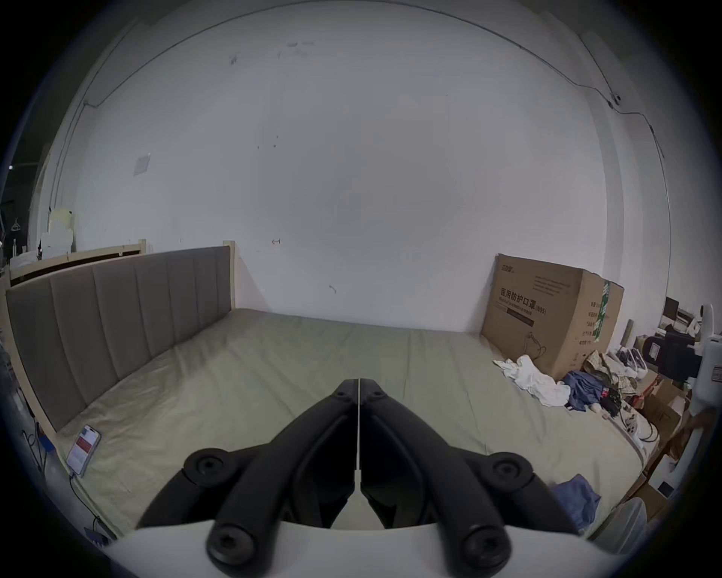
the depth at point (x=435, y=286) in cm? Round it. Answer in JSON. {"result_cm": 113}
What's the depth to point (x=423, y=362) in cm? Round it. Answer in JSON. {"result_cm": 79}
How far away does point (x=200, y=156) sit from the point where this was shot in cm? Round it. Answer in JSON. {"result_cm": 92}
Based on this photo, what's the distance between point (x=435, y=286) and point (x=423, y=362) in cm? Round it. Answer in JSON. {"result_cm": 49}
